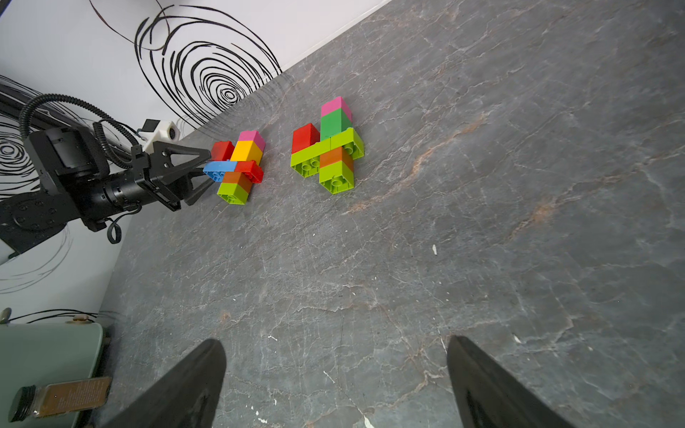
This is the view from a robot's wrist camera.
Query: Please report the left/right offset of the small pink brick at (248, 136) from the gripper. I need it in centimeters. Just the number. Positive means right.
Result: -15.3
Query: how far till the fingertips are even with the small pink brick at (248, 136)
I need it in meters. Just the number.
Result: 0.358
